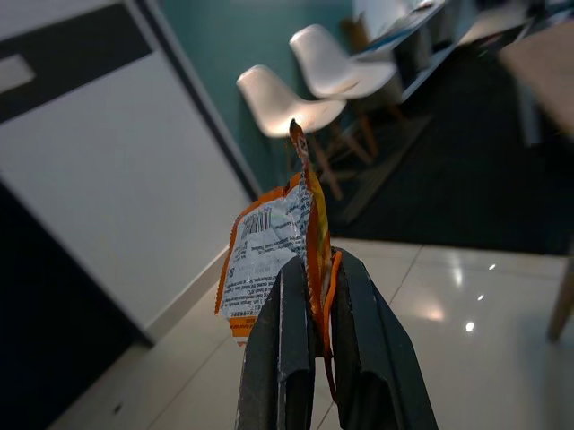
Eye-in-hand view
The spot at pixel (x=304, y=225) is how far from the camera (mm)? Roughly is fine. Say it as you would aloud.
One hundred seventeen millimetres

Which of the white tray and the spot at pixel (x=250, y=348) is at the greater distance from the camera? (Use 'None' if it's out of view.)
None

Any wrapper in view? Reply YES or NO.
YES

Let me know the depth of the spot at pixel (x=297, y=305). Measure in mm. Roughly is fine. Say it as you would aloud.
Eighty-two millimetres

